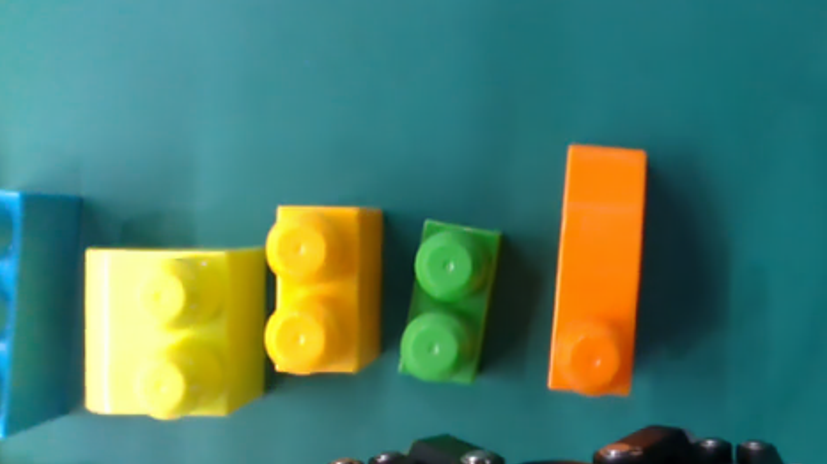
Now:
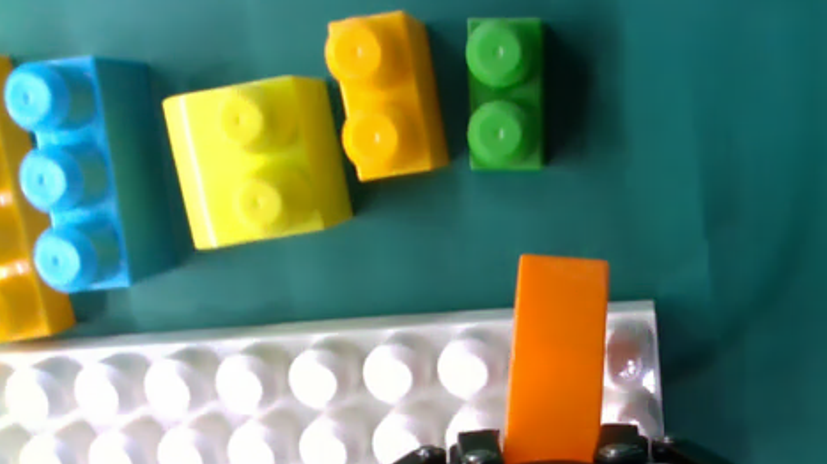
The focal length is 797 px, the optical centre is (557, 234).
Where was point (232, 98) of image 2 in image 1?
[158, 269]
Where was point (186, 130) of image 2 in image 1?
[105, 290]
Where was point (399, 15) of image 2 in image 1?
[354, 210]
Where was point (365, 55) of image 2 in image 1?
[308, 254]
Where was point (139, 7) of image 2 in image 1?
[86, 142]
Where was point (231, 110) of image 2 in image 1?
[153, 285]
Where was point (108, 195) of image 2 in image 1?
[3, 338]
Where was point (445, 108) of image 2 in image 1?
[385, 305]
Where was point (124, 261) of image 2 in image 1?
[3, 410]
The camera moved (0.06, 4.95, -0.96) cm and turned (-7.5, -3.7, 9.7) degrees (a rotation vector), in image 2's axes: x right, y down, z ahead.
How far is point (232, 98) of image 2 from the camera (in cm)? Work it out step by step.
Match in image 1: (158, 269)
Lens distortion: small
Corrected for the turn = (158, 269) rotated by (7.5, 3.7, -9.7) degrees = (224, 226)
Disparity in y = 226 − 98 = 128 px
Pixels from centre = 226 − 234 = -8 px
Depth = (focal length × move down − pixels from centre × move ahead) ÷ disparity = (797 × 4.95 − (-8) × (-0.96)) ÷ 128 = (3945.15 − 7.68) ÷ 128 = 3937.47 ÷ 128 = 30.8 cm
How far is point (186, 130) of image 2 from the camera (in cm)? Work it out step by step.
Match in image 1: (105, 290)
Lens distortion: small
Corrected for the turn = (105, 290) rotated by (7.5, 3.7, -9.7) degrees = (180, 254)
Disparity in y = 254 − 130 = 124 px
Pixels from centre = 254 − 234 = 20 px
Depth = (focal length × move down − pixels from centre × move ahead) ÷ disparity = (797 × 4.95 − 20 × (-0.96)) ÷ 124 = (3945.15 − (-19.2)) ÷ 124 = 3964.35 ÷ 124 = 32.0 cm
